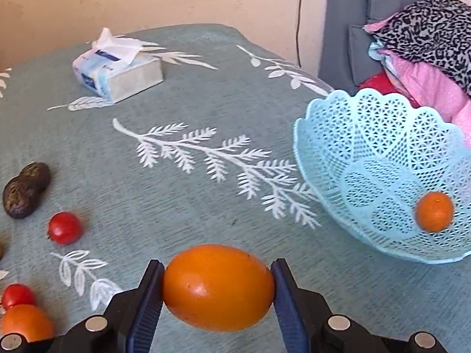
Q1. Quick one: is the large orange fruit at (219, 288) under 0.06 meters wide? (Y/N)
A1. Y

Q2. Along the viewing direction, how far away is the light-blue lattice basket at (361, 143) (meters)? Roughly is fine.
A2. around 0.31 meters

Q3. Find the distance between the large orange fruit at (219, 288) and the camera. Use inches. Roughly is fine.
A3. around 4 inches

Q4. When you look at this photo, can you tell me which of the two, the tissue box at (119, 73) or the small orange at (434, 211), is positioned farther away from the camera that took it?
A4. the tissue box

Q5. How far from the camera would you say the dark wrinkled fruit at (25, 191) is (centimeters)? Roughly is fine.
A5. around 25 centimeters

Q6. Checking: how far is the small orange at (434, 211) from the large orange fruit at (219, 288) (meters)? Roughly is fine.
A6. around 0.23 meters

